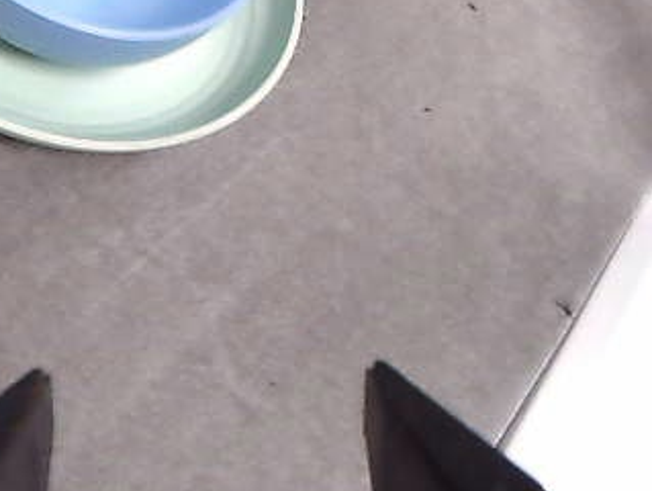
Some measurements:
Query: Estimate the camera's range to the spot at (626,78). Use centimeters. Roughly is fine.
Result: around 52 centimeters
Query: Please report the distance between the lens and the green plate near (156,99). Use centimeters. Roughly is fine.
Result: around 36 centimeters
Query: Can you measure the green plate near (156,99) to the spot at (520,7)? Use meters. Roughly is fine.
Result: around 0.23 meters
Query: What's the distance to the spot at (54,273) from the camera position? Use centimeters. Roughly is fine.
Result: around 31 centimeters
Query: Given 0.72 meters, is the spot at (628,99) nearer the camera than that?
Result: yes
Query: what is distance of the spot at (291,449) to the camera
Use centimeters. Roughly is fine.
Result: around 33 centimeters
